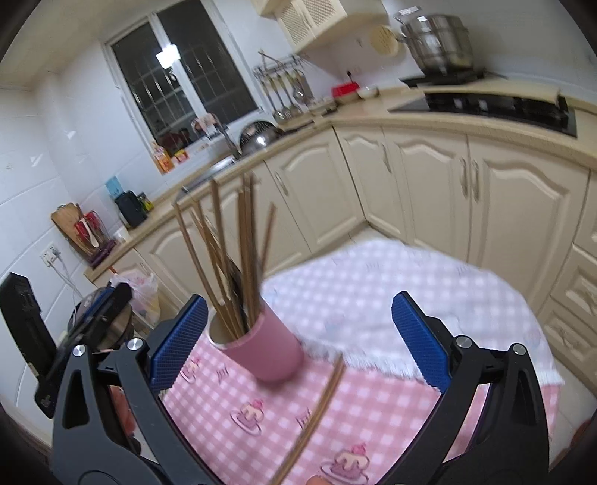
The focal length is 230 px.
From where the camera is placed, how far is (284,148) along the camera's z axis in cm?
113.5

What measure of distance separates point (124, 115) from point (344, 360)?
73.02 inches

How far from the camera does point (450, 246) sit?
0.831m

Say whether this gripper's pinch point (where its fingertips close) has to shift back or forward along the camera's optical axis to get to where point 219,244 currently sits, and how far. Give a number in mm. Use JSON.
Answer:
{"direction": "forward", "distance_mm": 118}

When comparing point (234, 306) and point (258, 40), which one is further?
point (258, 40)

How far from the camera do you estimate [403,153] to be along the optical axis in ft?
2.690

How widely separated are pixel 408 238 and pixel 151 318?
4.875 feet

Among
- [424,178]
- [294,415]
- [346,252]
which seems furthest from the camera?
[424,178]

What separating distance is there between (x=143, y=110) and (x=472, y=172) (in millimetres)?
1952

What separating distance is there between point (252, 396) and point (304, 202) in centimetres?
111.5

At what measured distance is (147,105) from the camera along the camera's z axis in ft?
4.039

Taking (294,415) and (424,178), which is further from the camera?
(424,178)

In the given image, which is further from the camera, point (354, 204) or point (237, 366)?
point (354, 204)

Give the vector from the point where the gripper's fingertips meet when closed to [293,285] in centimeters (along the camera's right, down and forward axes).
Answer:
(-1.4, 6.1, 26.7)

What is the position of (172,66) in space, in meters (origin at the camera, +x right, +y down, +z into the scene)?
(-0.951, -1.208, 1.189)

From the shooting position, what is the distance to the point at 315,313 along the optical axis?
32.7cm

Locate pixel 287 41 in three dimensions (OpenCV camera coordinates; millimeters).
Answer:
(-105, -1452, 1334)

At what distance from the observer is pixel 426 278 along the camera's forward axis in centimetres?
28.7

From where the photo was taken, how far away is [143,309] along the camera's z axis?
38.60 inches

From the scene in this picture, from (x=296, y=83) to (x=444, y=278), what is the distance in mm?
1723

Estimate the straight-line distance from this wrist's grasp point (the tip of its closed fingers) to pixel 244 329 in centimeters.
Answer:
16.7

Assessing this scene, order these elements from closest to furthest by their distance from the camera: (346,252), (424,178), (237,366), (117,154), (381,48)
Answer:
(237,366) < (346,252) < (424,178) < (381,48) < (117,154)

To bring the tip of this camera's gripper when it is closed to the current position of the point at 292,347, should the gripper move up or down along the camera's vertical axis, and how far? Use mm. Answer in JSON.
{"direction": "down", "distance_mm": 109}

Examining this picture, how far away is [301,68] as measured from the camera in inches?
57.90

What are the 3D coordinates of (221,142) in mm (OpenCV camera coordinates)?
(-570, -625, 1507)

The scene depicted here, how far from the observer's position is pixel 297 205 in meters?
1.284

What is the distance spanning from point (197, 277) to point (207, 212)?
1.299ft
